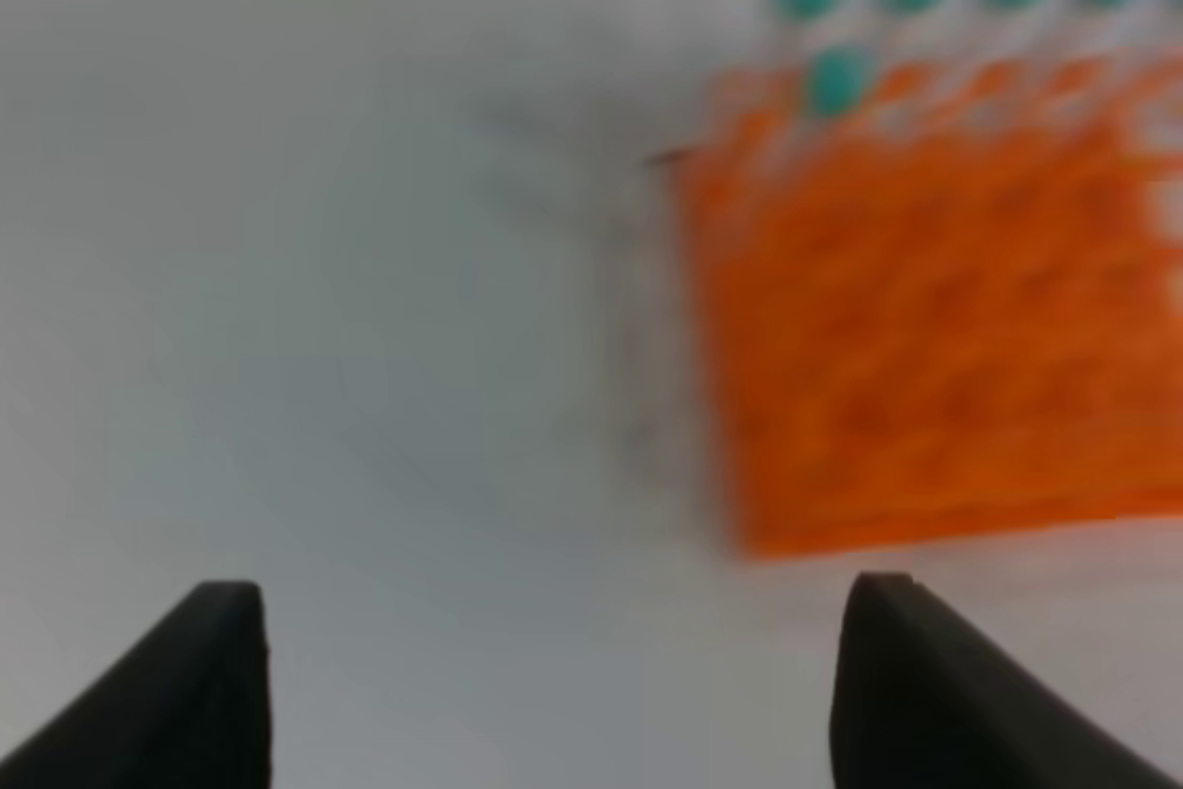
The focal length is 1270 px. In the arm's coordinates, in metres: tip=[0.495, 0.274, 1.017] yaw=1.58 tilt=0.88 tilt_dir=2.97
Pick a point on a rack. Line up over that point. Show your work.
Rack: at (931, 330)
Where the gripper would land: below the image
Gap right in the image ≈ 0.211 m
Gap up in the image ≈ 0.191 m
Image right, in the arm's axes = (cos(yaw), sin(yaw)) = (cos(1.58), sin(1.58)) = (-0.009, 1.000)
Image up, in the arm's axes = (-sin(yaw), cos(yaw)) = (-1.000, -0.009)
Move = gap right * image right + gap up * image up = 0.211 * (-0.009, 1.000) + 0.191 * (-1.000, -0.009) = (-0.193, 0.209) m
New position = tip + move = (0.495, 0.274) + (-0.193, 0.209) = (0.302, 0.483) m
Distance to move = sqrt((-0.193)^2 + 0.209^2) = 0.284 m
Lined up before the move (within 0.02 m)? 0.284 >= 0.02, so no
